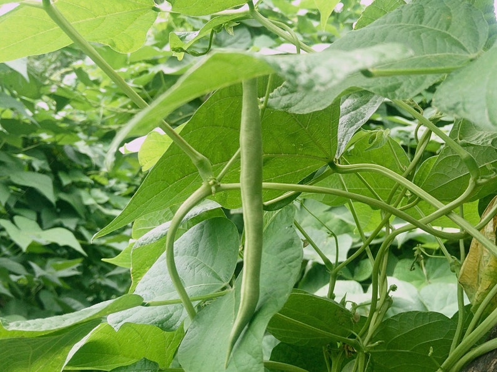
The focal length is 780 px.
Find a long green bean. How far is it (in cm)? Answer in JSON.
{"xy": [251, 209], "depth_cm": 34.5}
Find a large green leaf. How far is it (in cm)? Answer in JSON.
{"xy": [220, 145], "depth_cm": 43.4}
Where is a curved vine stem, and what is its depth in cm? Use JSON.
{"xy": [352, 197], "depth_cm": 42.4}
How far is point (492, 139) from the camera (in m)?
0.432
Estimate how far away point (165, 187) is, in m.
0.431
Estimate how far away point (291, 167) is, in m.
0.458
